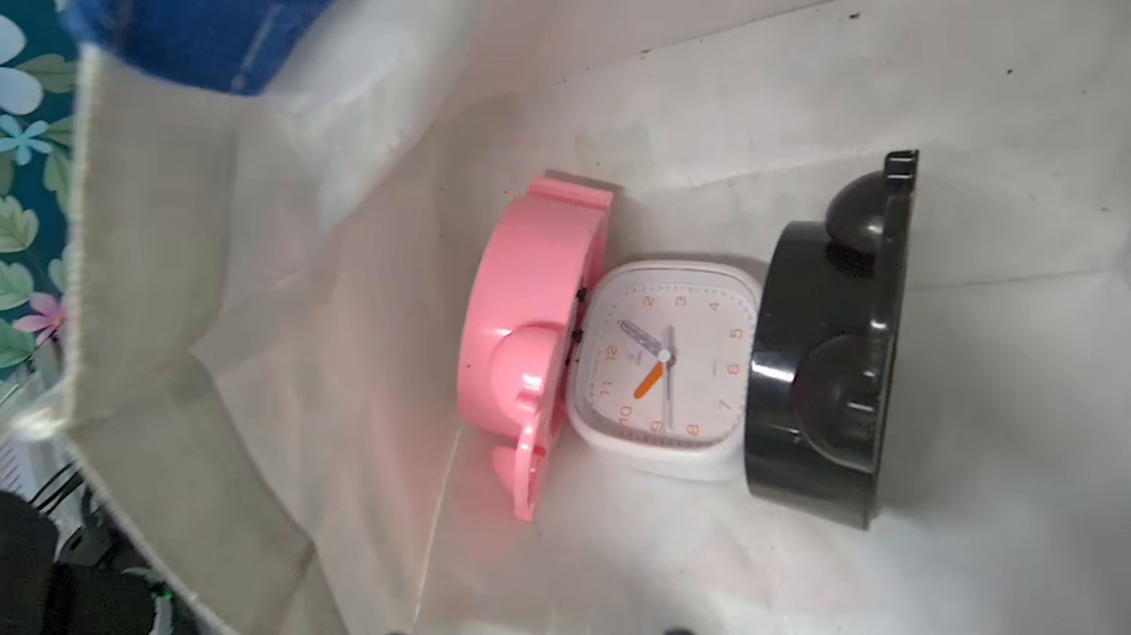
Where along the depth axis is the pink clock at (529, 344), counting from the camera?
241 mm
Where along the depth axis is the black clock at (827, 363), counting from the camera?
193 mm
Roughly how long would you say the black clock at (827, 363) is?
102 mm
